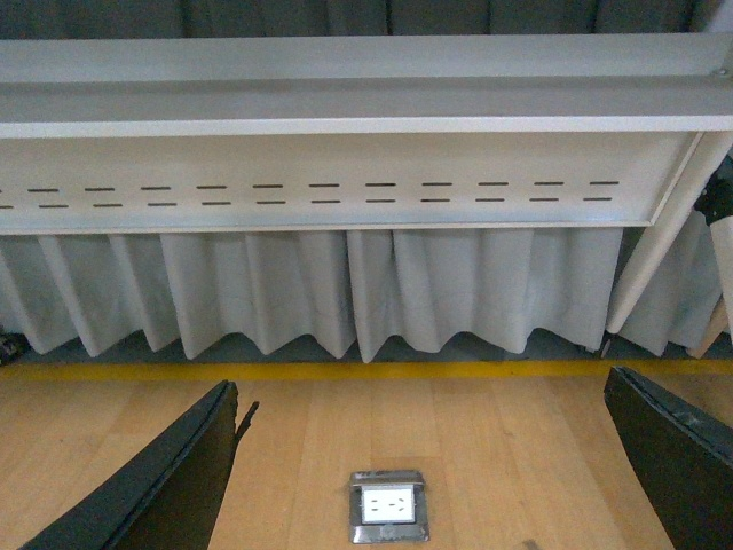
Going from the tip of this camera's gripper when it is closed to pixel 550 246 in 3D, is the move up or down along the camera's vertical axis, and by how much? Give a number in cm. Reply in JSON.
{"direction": "up", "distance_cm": 8.7}

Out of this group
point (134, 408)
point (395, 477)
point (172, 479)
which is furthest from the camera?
point (134, 408)

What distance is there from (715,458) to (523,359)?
97.3cm

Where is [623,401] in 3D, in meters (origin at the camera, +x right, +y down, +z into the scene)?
(0.053, 0.025, 0.093)

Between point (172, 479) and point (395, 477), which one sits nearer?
point (172, 479)

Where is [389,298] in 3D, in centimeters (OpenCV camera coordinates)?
(4.5, 3.5, 89.3)

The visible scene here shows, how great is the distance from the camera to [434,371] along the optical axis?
964 millimetres

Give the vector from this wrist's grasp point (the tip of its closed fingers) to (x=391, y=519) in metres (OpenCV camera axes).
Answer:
(0.028, 0.333, 0.574)

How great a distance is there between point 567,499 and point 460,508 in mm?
170

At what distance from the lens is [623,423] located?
9.4 centimetres

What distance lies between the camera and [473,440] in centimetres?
81.3

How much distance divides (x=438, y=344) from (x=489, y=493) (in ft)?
0.951

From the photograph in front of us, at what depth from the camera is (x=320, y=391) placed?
0.924 m

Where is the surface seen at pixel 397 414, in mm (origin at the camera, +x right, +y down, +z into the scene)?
(59, 255, 868)

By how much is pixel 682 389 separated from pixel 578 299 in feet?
0.889

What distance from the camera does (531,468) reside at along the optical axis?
2.506ft

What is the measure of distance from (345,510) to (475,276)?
1.608 feet

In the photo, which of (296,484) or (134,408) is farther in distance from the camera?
(134,408)

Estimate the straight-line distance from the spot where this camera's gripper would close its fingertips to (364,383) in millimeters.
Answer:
862

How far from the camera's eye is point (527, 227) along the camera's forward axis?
757 mm

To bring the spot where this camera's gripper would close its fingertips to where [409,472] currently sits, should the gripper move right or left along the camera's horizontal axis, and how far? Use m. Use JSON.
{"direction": "right", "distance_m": 0.062}

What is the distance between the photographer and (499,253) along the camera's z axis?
0.826 metres

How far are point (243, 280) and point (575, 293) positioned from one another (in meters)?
0.650

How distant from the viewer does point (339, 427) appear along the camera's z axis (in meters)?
0.844

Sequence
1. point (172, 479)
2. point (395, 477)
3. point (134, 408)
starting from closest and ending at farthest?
point (172, 479)
point (395, 477)
point (134, 408)

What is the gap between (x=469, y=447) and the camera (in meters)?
0.802

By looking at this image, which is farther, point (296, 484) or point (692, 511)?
point (296, 484)
